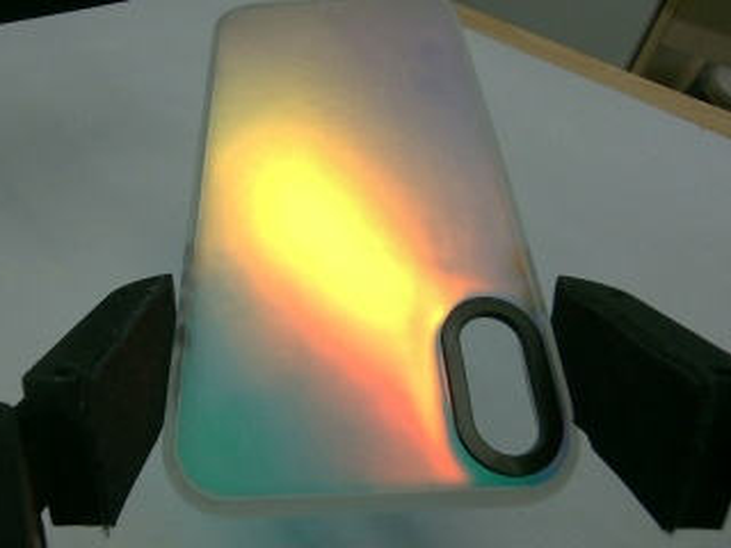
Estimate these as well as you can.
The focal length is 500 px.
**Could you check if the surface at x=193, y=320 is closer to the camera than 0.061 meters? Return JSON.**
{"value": false}

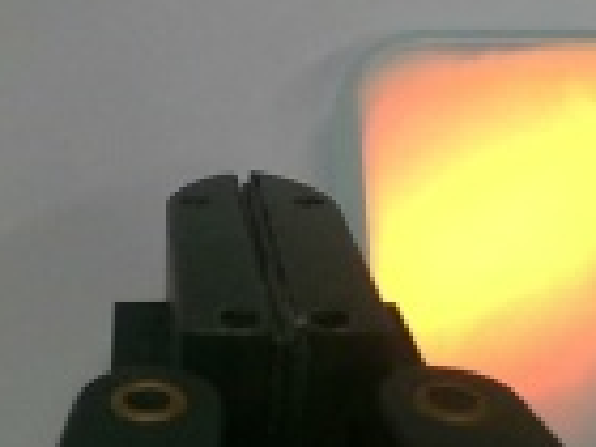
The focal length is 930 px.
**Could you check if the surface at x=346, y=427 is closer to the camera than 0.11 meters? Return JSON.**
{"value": true}

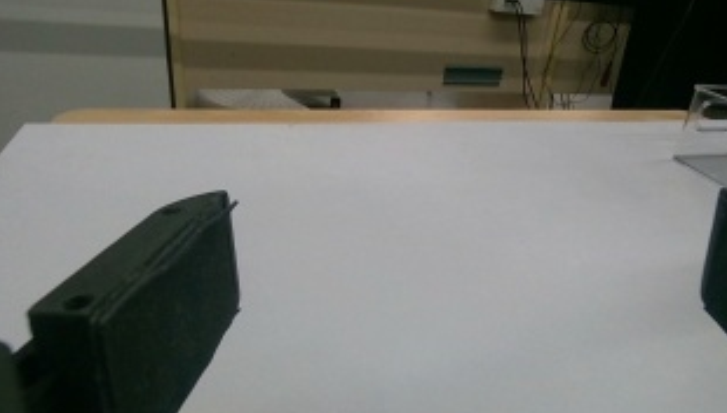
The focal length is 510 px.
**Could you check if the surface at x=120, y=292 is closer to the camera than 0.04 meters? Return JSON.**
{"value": false}

